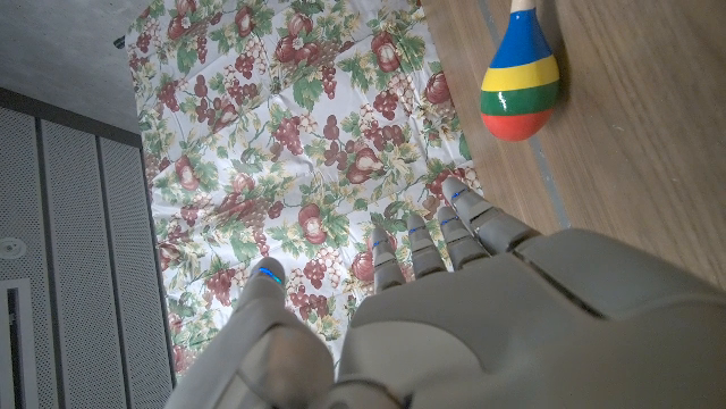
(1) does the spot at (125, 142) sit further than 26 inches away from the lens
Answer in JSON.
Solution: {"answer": true}
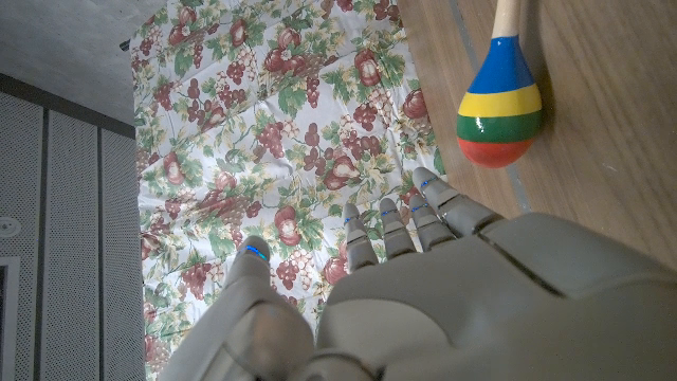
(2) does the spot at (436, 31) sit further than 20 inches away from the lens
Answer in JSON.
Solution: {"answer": false}
